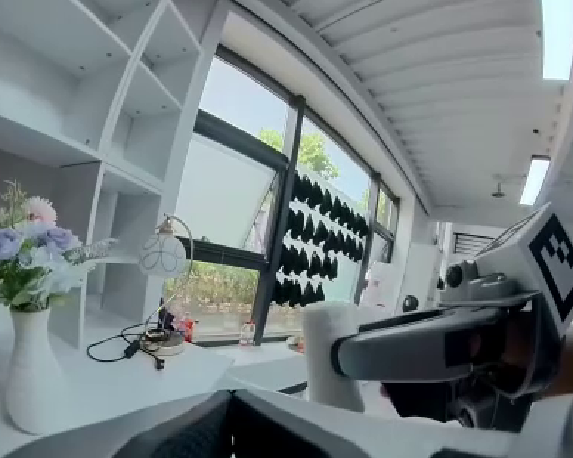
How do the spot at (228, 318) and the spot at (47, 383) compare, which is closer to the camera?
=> the spot at (47, 383)
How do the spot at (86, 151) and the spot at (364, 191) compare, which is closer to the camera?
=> the spot at (86, 151)
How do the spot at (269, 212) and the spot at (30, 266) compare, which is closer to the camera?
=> the spot at (30, 266)
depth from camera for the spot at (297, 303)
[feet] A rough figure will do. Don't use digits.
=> seven feet
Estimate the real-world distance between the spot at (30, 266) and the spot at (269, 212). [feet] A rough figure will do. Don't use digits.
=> six feet
